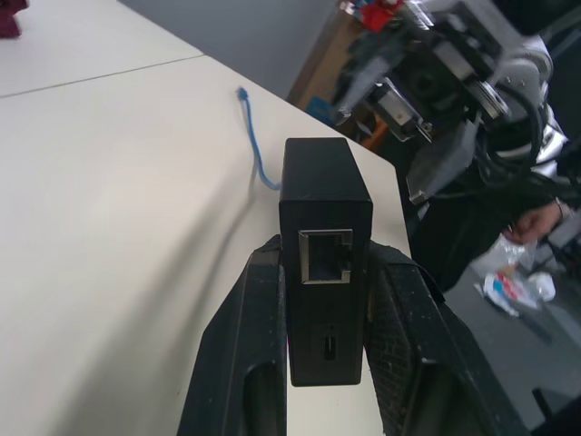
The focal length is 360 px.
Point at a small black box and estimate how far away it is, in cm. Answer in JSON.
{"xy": [325, 208], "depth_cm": 7.6}
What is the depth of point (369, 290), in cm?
8.1
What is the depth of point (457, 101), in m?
0.178
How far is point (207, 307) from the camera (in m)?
0.216
